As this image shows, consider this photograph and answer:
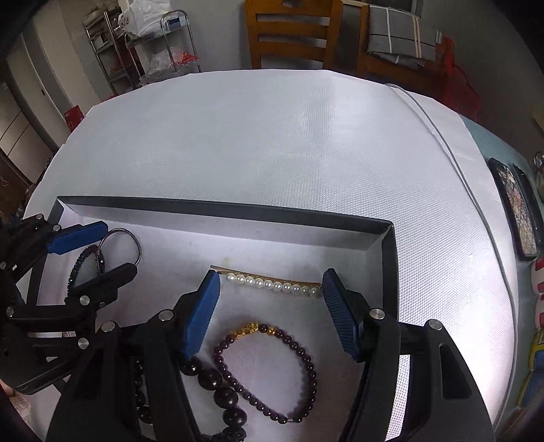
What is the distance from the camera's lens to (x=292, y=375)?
10.0 cm

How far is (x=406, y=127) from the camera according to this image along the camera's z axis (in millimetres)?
193

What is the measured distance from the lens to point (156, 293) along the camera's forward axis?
12.7 cm

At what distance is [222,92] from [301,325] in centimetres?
28.4

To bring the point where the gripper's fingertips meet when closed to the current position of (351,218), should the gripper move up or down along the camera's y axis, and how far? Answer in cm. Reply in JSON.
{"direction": "up", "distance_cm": 3.9}

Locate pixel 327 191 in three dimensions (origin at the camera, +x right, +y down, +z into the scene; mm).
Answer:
(45, -24, 158)

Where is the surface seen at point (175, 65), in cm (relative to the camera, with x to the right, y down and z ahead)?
(-42.2, -70.9, 66.8)

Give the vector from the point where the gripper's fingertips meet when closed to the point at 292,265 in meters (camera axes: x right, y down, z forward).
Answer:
(0.013, -0.010, 0.002)

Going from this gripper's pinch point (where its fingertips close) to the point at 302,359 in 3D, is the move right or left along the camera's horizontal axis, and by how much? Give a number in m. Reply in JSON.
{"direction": "right", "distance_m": 0.018}

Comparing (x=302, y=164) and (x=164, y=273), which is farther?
(x=302, y=164)

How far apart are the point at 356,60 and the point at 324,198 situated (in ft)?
2.865

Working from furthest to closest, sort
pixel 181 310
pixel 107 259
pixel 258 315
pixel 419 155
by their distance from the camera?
1. pixel 419 155
2. pixel 107 259
3. pixel 258 315
4. pixel 181 310

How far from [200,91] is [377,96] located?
0.254m

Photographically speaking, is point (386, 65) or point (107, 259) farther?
point (386, 65)

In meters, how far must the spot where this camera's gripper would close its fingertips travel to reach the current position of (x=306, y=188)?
0.076

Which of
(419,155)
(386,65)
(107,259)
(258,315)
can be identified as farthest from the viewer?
(386,65)

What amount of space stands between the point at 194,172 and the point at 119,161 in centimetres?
12.2

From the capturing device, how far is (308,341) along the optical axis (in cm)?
10.9

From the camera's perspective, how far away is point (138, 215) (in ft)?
0.441

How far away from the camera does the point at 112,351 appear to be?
4.8 cm

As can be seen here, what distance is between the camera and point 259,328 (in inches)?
4.33

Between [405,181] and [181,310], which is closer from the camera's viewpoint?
[181,310]

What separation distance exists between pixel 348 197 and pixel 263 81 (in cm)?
21.4

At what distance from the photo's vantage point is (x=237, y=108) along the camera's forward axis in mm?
218

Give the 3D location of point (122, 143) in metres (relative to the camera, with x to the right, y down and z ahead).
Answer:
(-0.199, -0.108, 0.216)

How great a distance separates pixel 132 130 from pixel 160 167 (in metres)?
0.118

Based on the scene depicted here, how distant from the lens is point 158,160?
0.621 ft
